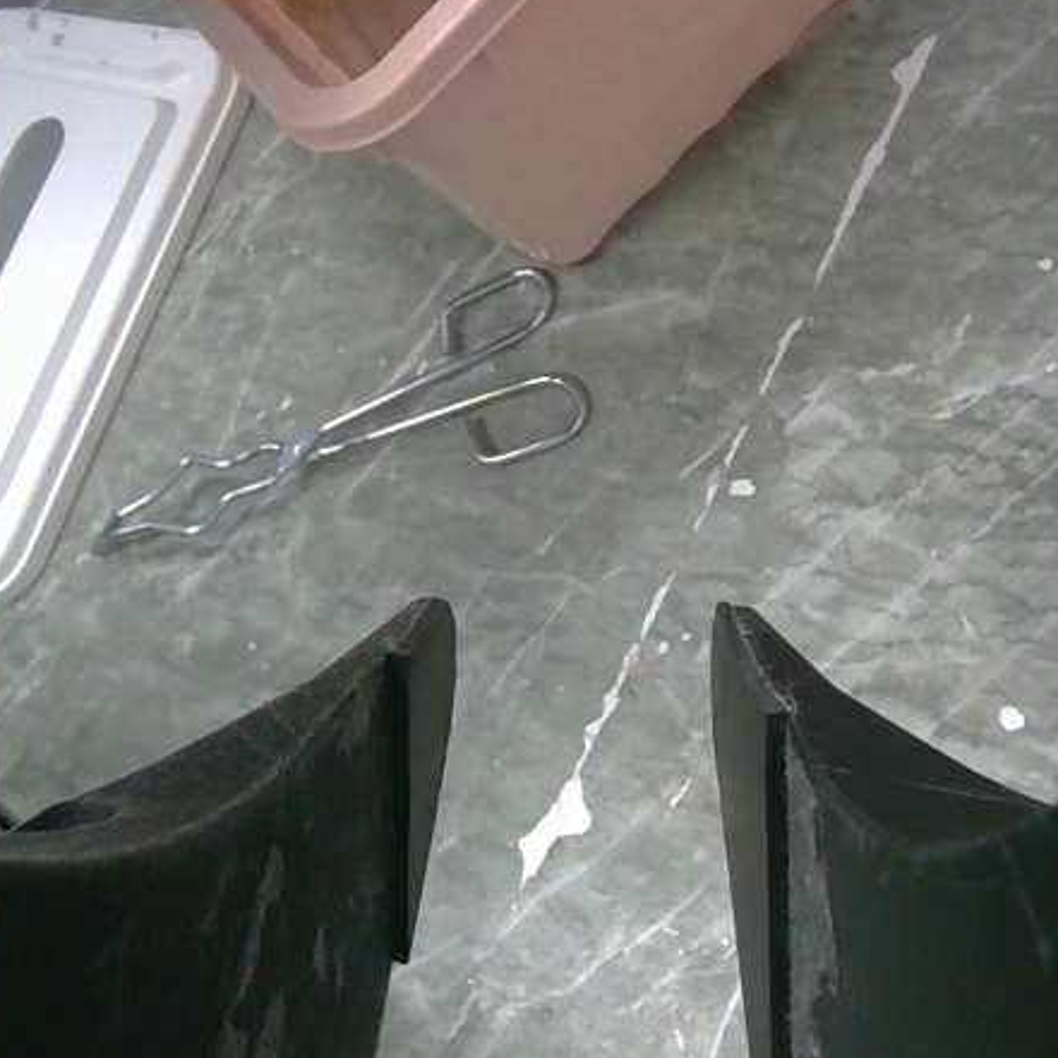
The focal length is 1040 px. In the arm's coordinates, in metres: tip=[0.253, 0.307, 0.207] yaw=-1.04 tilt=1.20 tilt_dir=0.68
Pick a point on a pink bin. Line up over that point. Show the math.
Pink bin: at (598, 39)
Going straight down, the gripper lands at: (840, 733)
Gap right in the picture ≈ -0.037 m
Gap up in the picture ≈ 0.189 m
Picture right, in the arm's axes = (cos(yaw), sin(yaw)) = (cos(-1.04), sin(-1.04)) = (0.506, -0.862)
Picture up, in the arm's axes = (-sin(yaw), cos(yaw)) = (0.862, 0.506)
Move = gap right × picture right + gap up × picture up = -0.037 × (0.506, -0.862) + 0.189 × (0.862, 0.506) = (0.144, 0.128) m
Target = tip + move = (0.253, 0.307) + (0.144, 0.128) = (0.397, 0.435) m
Distance to move = √(0.144² + 0.128²) = 0.193 m
Lined up to begin with (within 0.02 m)? 0.193 ≥ 0.02, so no
